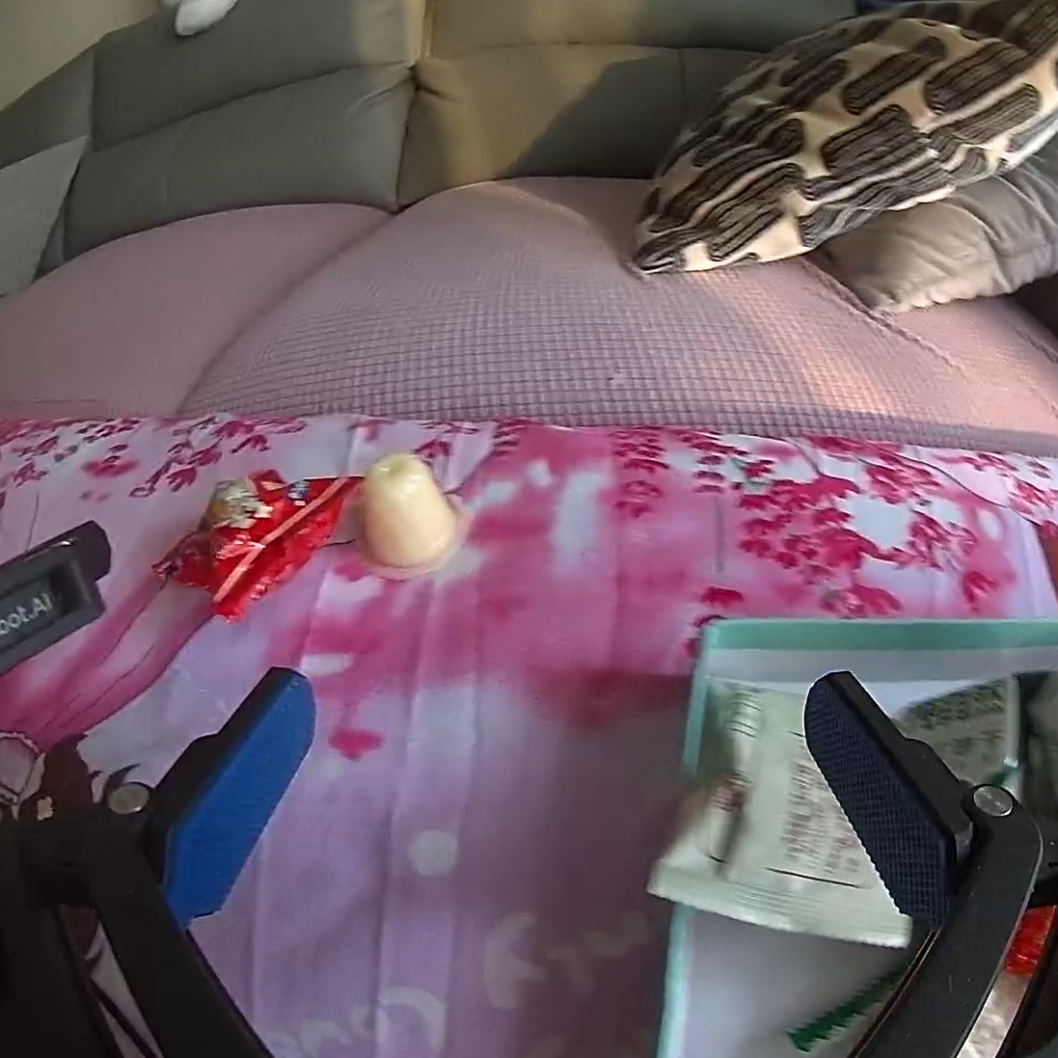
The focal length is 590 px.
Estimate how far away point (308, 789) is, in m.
0.157
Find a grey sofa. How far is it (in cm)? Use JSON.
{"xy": [371, 60], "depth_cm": 71.2}
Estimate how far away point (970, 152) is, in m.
0.271
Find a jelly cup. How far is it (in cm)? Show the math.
Position in the image: (407, 513)
Opposite edges: (399, 452), (418, 572)
Apparent size = sqrt((418 - 399)^2 + (572 - 452)^2) = 121 px
Physical size ≈ 4.7 cm
Depth = focal length * physical size / apparent size = 590 * 4.7 / 121 = 22.9 cm
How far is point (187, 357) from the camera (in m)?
0.435
